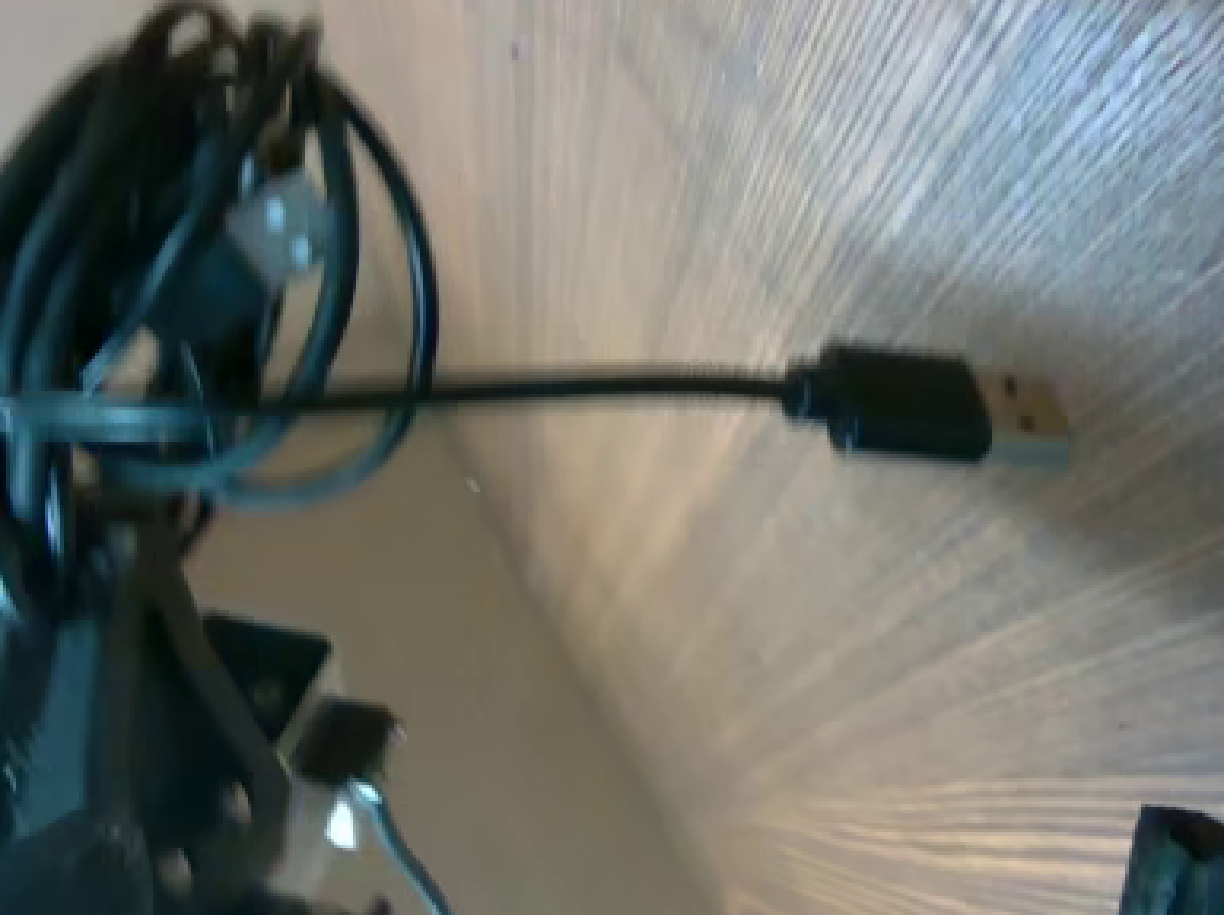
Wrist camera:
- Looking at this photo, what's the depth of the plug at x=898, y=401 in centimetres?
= 17.8
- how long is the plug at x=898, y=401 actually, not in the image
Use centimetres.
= 5.1
